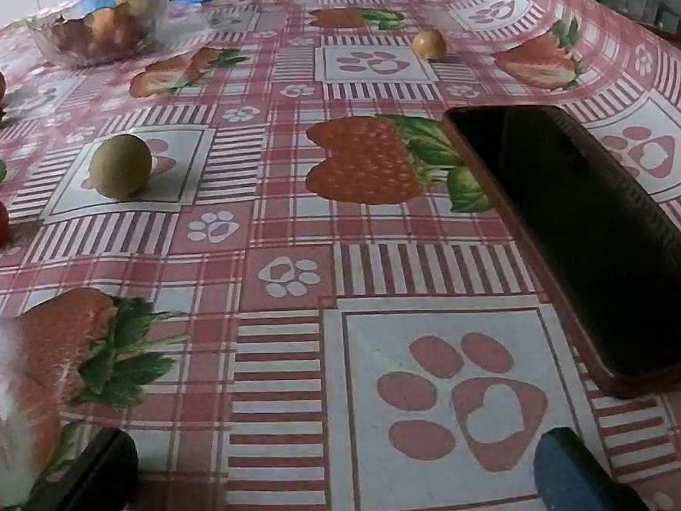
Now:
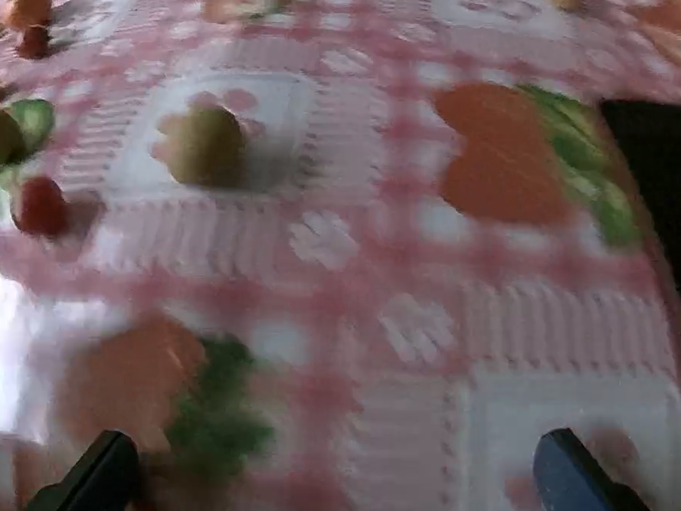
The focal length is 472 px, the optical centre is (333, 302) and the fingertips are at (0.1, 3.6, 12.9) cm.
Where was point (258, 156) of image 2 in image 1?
[167, 180]
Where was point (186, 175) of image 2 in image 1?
[109, 193]
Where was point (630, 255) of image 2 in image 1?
[481, 215]
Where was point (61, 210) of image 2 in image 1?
[8, 227]
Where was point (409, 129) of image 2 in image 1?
[289, 152]
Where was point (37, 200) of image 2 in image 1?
out of view
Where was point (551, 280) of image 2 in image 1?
[409, 237]
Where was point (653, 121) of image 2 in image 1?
[499, 120]
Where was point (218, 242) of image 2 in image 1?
[131, 236]
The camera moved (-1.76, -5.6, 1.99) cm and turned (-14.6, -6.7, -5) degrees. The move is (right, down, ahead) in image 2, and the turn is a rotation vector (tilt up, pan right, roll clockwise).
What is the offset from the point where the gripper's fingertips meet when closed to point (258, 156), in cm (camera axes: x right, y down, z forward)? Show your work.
Match in image 1: (167, 180)
Lens distortion: noticeable, but triangulation still works here
With the camera's turn undone = (167, 180) rotated by (14.6, 6.7, 5) degrees = (230, 33)
Shift in y = 33 - 156 = -123 px
Pixels from centre = 33 - 302 = -269 px
Depth = (focal length · move down - pixels from centre · move ahead) / shift = (472 · (-5.6) - (-269) · 1.99) / (-123) = (-2643.2 - (-535.31)) / (-123) = -2107.89 / (-123) = 17.1 cm
Right of the camera ≈ -2.8 cm
Down from the camera ≈ -5.5 cm
Offset = (right, down, depth) - fingertips = (-2.8, -5.5, 17.1) - (0.1, 3.6, 12.9) = (-2.9, -9.1, 4.2) cm
Would the fingertips close on that exact spot? no
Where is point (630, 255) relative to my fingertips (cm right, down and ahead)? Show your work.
Match in image 1: (481, 215)
Lens distortion: noticeable, but triangulation still works here
With the camera's turn undone = (481, 215) rotated by (14.6, 6.7, 5) degrees = (574, 92)
Shift in y = 92 - 255 = -163 px
Pixels from centre = 92 - 302 = -210 px
Depth = (focal length · move down - pixels from centre · move ahead) / shift = (472 · (-5.6) - (-210) · 1.99) / (-163) = (-2643.2 - (-417.9)) / (-163) = -2225.3 / (-163) = 13.7 cm
Right of the camera ≈ 10.1 cm
Down from the camera ≈ -1.6 cm
Offset = (right, down, depth) - fingertips = (10.1, -1.6, 13.7) - (0.1, 3.6, 12.9) = (10.0, -5.2, 0.8) cm
Would the fingertips close on that exact spot? no
